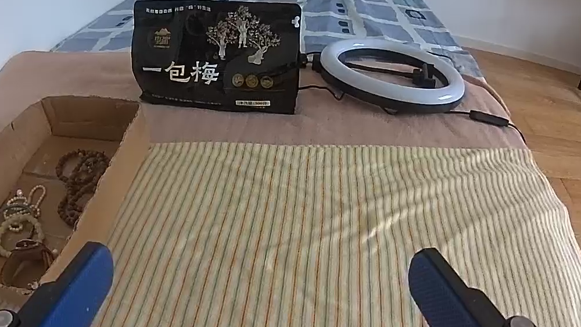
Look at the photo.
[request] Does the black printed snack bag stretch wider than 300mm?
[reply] no
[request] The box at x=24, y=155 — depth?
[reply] 391mm
